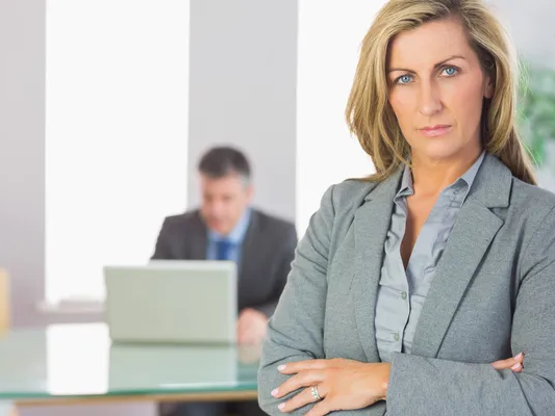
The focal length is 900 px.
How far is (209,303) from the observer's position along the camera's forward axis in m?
3.59

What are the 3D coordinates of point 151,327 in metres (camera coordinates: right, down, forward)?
(-0.52, 0.49, 3.75)

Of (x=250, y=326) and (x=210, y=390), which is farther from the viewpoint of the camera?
(x=250, y=326)

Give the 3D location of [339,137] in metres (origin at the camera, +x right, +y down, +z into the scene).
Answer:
(0.43, -0.48, 6.17)

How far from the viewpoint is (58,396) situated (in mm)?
2949

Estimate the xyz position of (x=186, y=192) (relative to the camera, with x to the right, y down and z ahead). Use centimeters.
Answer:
(-60, -10, 595)

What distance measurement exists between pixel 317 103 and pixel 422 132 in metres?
4.54

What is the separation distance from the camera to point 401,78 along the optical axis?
5.35ft

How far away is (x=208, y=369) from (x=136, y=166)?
2858 millimetres

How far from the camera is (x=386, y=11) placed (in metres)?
1.63

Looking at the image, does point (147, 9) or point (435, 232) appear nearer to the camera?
point (435, 232)

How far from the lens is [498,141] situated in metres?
1.65

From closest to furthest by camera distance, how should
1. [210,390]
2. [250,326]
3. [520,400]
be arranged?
[520,400], [210,390], [250,326]

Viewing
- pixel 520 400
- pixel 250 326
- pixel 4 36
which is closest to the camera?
pixel 520 400

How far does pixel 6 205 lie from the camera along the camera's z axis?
19.1 ft

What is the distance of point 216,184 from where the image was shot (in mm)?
4628

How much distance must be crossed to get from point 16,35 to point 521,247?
489 cm

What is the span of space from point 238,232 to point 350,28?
83.1 inches

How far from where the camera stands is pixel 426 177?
5.65 ft

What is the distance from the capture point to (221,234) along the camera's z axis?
4.74 m

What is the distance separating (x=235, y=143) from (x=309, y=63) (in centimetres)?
76

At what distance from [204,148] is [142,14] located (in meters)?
0.99
